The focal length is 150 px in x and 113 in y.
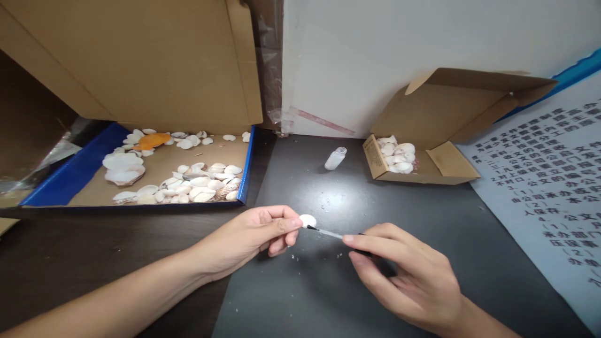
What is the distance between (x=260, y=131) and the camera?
1.139ft

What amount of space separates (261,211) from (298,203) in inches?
3.06

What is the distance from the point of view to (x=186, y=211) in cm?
23.0

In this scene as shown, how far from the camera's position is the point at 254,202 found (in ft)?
0.787

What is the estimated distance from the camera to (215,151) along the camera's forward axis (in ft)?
0.977

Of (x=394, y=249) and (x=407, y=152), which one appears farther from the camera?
(x=407, y=152)

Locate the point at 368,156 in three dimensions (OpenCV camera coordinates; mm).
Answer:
(154, -31, 313)

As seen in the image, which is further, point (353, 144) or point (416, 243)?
point (353, 144)

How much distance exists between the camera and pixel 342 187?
272 mm

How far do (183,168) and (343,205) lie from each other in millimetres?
283

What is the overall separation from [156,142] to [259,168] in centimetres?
21.5

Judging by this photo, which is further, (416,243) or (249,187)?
(249,187)

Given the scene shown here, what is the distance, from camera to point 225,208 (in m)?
0.236

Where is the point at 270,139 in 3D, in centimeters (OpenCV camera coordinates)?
(-5.8, -8.3, 33.4)

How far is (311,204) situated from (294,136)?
0.210m

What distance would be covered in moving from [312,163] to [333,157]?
0.182 feet

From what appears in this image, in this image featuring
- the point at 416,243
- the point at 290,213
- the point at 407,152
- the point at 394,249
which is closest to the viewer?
the point at 394,249

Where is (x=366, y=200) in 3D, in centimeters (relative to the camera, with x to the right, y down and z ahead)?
(12.3, 7.8, 25.9)

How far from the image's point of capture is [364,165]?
31.4cm

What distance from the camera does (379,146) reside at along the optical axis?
0.955 ft

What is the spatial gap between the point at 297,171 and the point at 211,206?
163 mm

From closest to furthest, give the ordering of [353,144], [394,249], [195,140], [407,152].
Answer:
[394,249] < [407,152] < [195,140] < [353,144]

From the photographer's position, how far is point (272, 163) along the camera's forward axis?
29.4 cm
